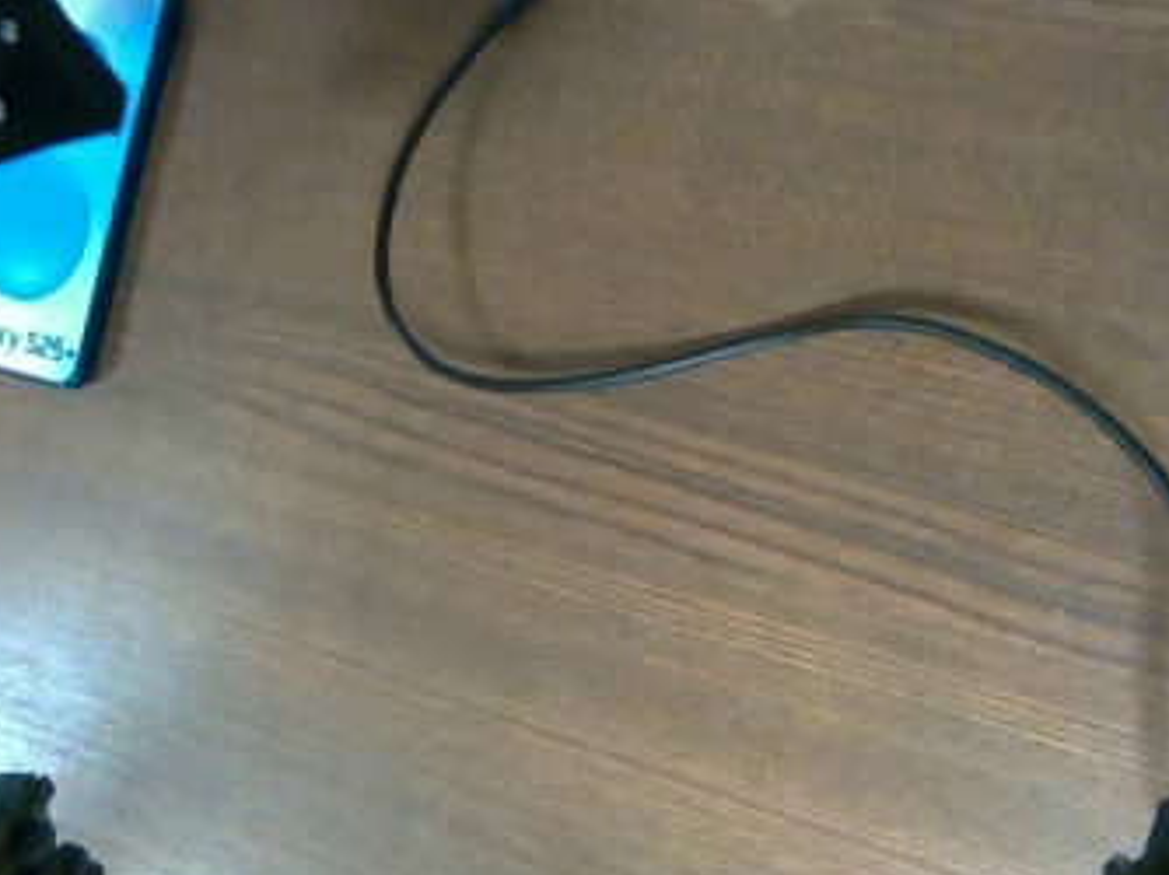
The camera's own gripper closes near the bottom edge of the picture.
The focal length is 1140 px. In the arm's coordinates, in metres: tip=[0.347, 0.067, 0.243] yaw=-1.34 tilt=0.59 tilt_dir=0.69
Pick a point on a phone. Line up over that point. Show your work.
Phone: at (36, 253)
Where the gripper would land: (850, 621)
Error right in the image: about -0.298 m
Error up in the image: about 0.127 m
Image right, in the arm's axes = (cos(yaw), sin(yaw)) = (cos(-1.34), sin(-1.34)) = (0.229, -0.973)
Image up, in the arm's axes = (-sin(yaw), cos(yaw)) = (0.973, 0.229)
Move = error right * image right + error up * image up = -0.298 * (0.229, -0.973) + 0.127 * (0.973, 0.229) = (0.055, 0.319) m
Goal = tip + move = (0.347, 0.067) + (0.055, 0.319) = (0.402, 0.386) m
Distance to move = sqrt(0.055^2 + 0.319^2) = 0.324 m
Lined up already (within 0.02 m)? 0.324 >= 0.02, so no
